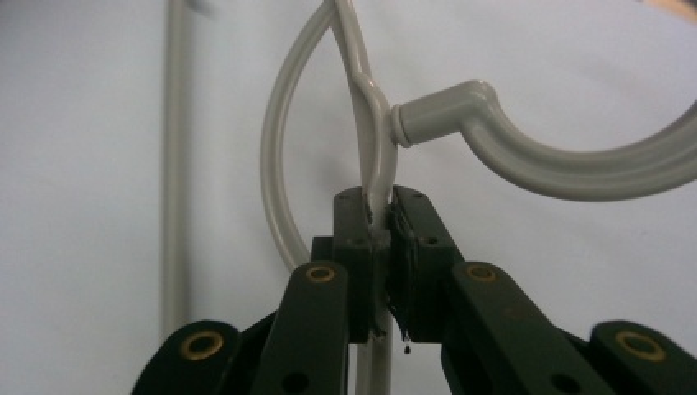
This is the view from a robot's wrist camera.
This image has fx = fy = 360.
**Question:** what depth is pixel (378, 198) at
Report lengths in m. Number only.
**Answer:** 0.102

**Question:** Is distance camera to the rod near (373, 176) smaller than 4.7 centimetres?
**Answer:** no

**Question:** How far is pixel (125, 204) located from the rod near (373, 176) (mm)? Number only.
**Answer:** 124

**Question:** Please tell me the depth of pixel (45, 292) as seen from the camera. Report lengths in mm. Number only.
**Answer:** 151

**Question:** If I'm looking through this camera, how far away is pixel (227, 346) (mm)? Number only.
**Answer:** 56

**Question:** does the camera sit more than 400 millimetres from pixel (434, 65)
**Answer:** no

